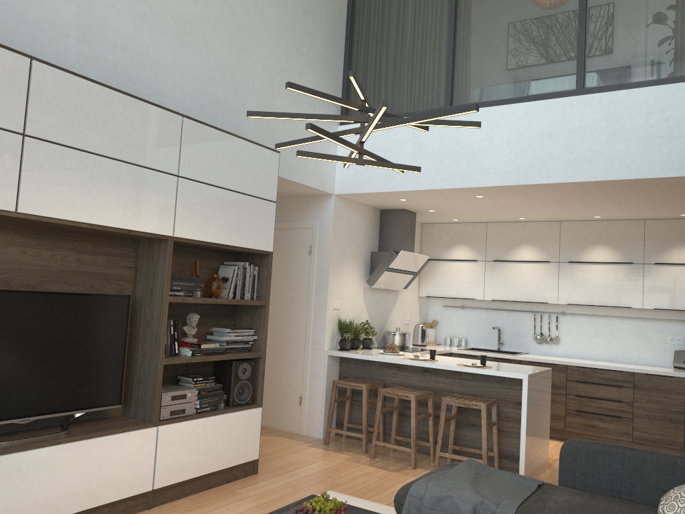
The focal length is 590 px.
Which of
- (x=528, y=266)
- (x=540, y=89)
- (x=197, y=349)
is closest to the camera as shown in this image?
(x=197, y=349)

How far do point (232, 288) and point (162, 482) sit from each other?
1.40 metres

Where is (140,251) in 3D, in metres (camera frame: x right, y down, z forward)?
(-1.32, -0.03, 3.89)

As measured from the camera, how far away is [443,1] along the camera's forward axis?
5.53 m

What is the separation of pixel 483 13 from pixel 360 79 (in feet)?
4.36

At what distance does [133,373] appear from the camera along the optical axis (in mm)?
3826

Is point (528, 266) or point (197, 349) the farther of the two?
point (528, 266)

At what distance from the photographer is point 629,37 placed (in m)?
4.63

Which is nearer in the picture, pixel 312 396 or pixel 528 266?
pixel 312 396

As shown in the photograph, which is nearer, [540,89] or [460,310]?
[540,89]

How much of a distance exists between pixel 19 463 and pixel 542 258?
5596 mm

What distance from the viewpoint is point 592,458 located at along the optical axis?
3.26 m

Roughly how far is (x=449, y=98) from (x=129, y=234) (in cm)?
317

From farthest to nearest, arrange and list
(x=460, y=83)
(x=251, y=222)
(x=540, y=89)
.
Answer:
1. (x=460, y=83)
2. (x=540, y=89)
3. (x=251, y=222)

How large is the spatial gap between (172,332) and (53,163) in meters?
1.34

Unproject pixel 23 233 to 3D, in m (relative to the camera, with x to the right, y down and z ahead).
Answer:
(-1.77, -0.13, 3.29)

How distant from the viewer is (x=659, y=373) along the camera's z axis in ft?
19.2

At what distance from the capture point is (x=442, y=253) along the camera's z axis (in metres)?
7.50

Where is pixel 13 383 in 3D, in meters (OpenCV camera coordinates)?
(-1.73, 0.66, 3.12)

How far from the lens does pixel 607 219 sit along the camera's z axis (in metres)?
6.49

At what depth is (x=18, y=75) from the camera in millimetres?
2924

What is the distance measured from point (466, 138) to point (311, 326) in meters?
2.35

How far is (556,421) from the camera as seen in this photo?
6.33m
